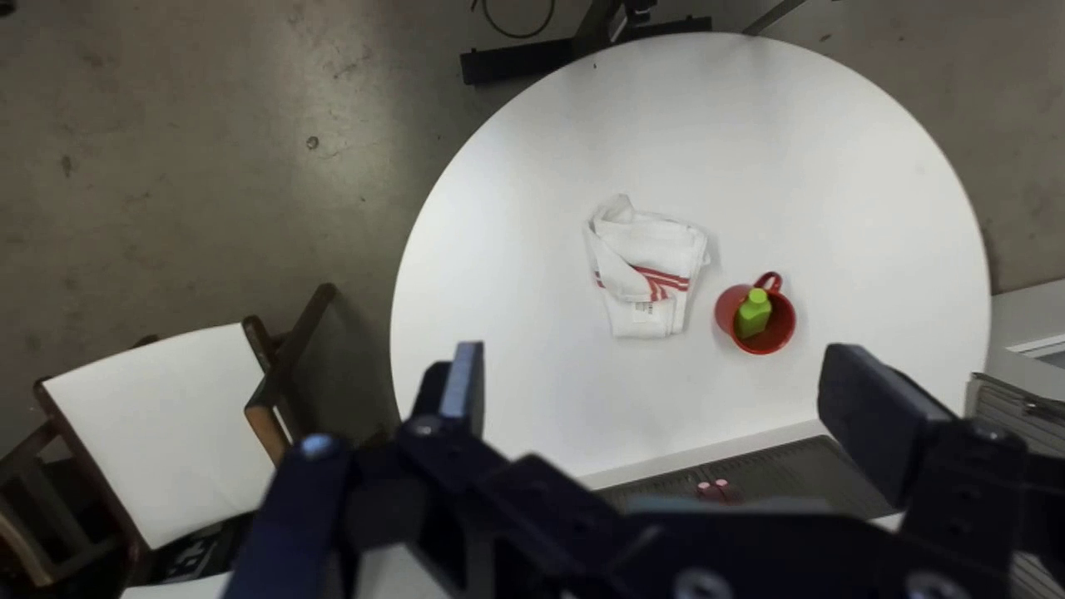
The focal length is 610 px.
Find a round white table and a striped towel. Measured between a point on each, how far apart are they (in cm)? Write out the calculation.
Round white table: pixel (516, 249), depth ≈ 87.9 cm
Striped towel: pixel (666, 241), depth ≈ 84.4 cm
Gap in the image plane ≈ 20.8 cm
Depth gap = 87.9 − 84.4 = 3.5 cm
Distance = √(gap in the image plane² + depth gap²) = √(20.8² + 3.5²) = 21.1 cm
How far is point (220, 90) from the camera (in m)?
1.585
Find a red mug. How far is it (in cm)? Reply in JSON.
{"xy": [727, 309], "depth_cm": 86.7}
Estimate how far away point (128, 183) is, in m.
1.626
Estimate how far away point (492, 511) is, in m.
0.090
